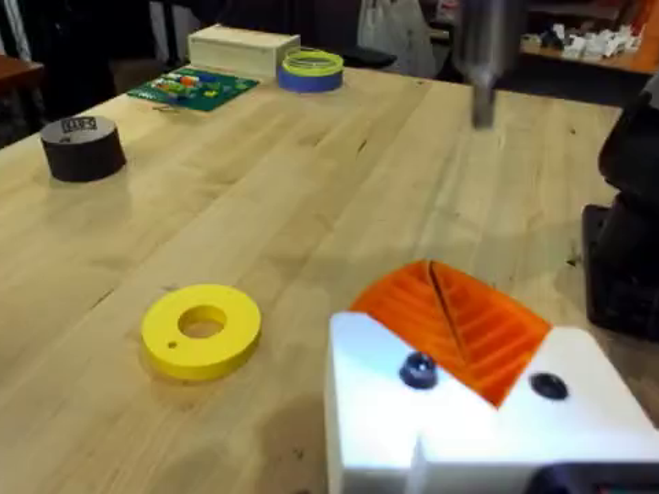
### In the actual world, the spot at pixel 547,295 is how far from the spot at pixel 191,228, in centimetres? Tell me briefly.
It's about 34.6 cm.

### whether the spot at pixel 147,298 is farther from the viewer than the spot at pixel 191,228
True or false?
False

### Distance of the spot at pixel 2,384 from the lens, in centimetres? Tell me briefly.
It's about 34.2 cm away.

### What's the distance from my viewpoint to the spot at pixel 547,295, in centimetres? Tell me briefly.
I'd say 45.2 cm.

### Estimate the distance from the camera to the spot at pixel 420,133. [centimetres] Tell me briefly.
That's 73.9 cm.

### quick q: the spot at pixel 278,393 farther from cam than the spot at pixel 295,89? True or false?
False

